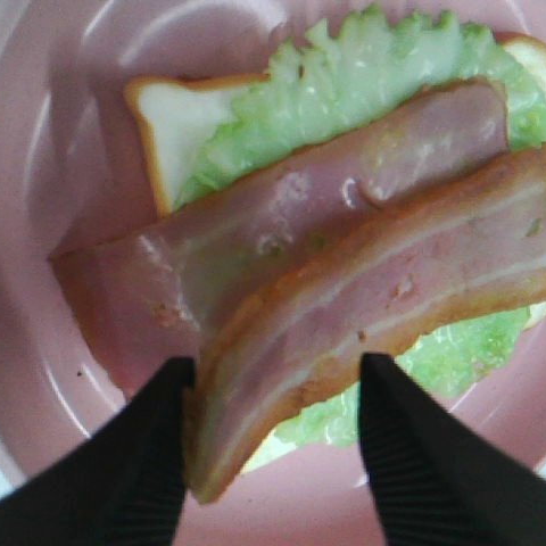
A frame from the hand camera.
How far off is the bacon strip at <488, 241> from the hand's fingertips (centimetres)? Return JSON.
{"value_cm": 7.4}
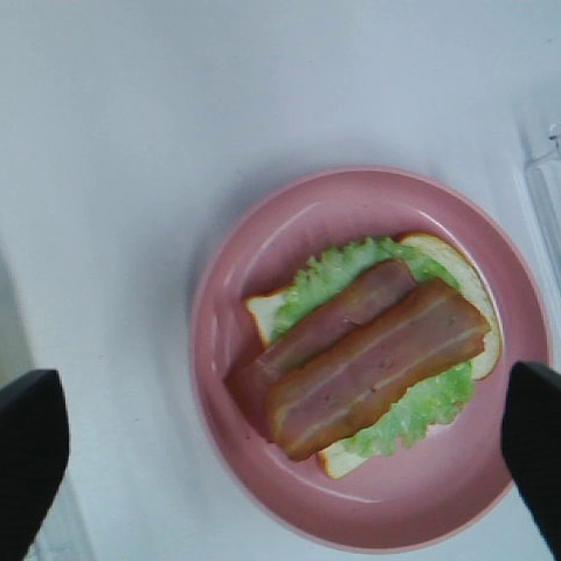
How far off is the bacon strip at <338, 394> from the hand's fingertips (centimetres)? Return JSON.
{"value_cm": 18.7}
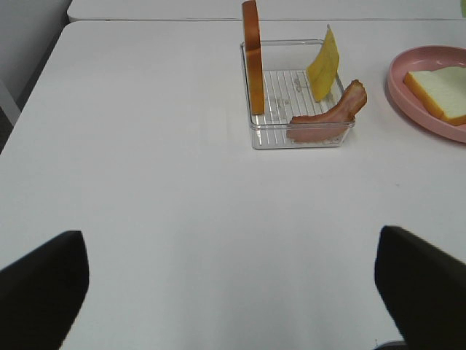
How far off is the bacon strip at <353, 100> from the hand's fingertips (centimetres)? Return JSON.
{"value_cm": 37.9}
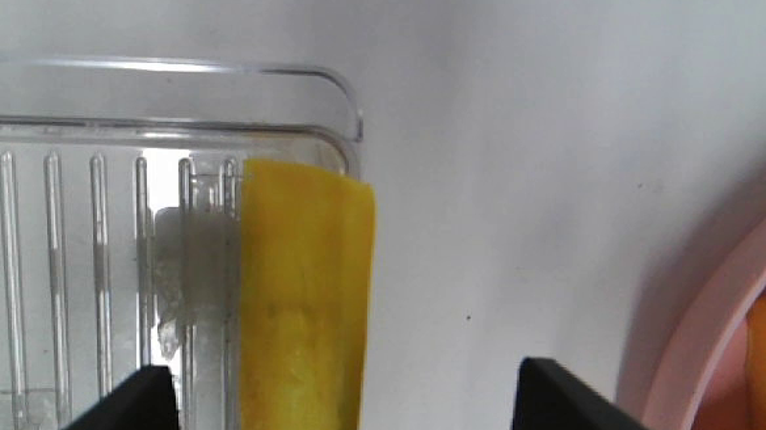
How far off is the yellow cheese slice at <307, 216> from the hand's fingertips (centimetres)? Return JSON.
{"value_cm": 4.4}
